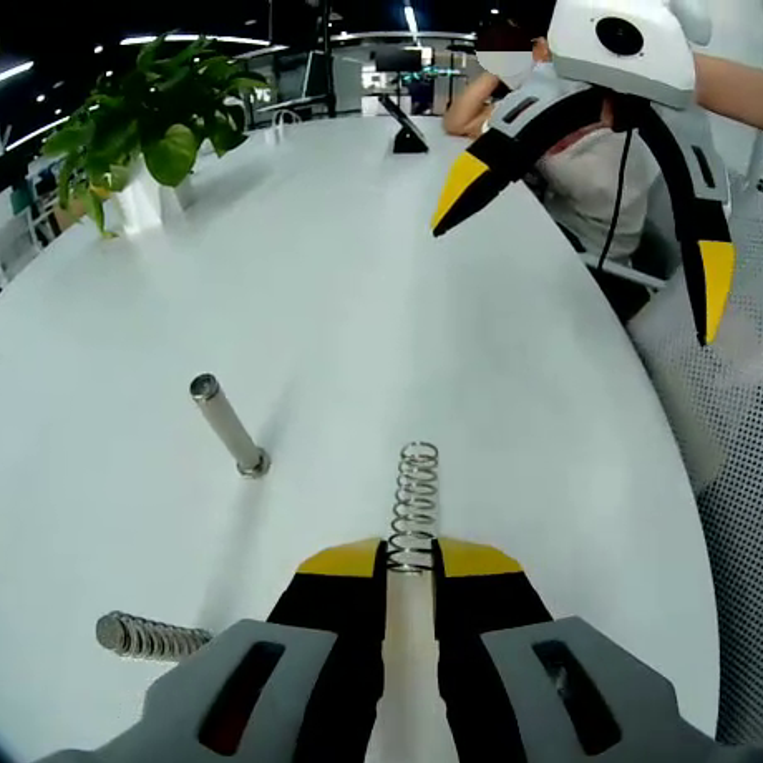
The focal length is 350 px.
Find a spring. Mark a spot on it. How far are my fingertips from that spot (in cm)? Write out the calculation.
Where the fingertips would meet: at (408, 552), depth ≈ 11.6 cm
Spring: at (420, 456), depth ≈ 15.7 cm
Ahead = object depth - fingertip depth = 15.7 - 11.6 = 4.1 cm
Right of the fingertips ≈ 0.6 cm
Down from the fingertips ≈ -2.7 cm
Total distance = √(ahead² + right² + down²) = √(4.1² + 0.6² + (-2.7)²) = 4.9 cm
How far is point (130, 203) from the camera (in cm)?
35.7
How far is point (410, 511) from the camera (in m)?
0.14
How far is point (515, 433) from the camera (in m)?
0.17
